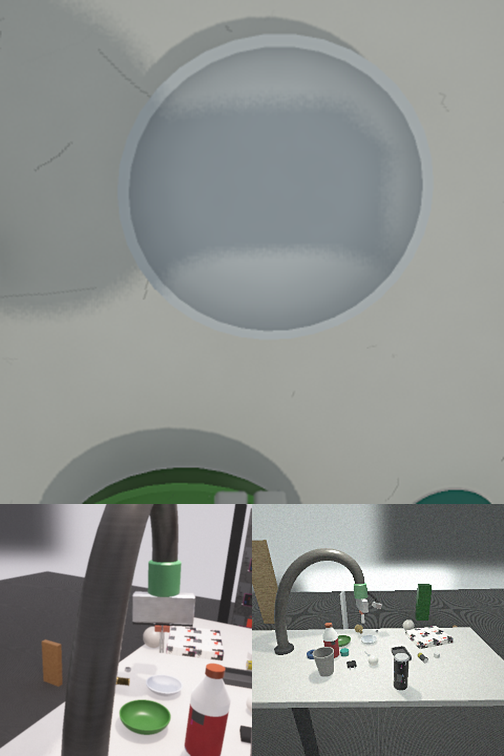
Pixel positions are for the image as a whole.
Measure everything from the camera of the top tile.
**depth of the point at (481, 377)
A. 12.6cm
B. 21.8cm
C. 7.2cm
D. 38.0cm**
B.

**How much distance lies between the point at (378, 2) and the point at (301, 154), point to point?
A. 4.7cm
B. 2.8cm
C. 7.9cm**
A.

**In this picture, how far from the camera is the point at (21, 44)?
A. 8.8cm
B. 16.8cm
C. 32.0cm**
B.

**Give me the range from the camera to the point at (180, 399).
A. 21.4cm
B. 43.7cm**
A.

